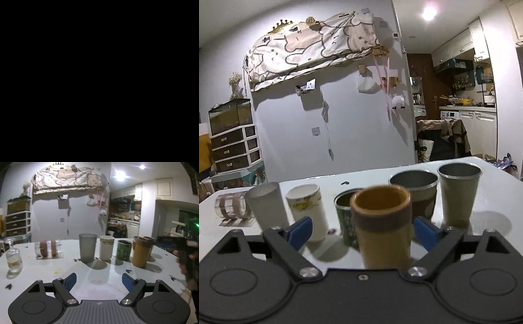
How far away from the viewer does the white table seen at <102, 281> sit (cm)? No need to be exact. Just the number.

28

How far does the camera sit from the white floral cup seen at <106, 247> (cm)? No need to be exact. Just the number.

39

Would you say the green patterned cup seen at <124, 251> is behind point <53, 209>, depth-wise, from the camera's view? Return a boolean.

false

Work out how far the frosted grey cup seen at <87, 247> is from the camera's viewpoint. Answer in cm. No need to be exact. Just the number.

36

